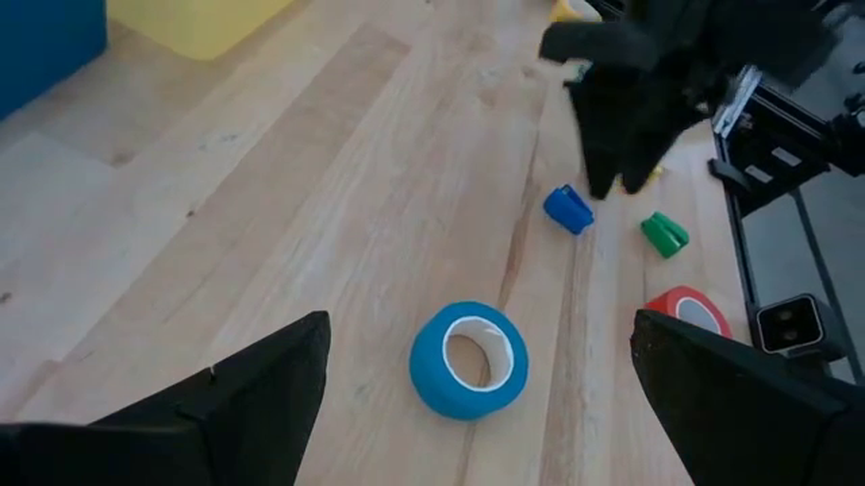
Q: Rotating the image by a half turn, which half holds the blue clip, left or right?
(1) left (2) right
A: 1
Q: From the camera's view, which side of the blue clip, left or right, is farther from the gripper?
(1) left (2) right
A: 2
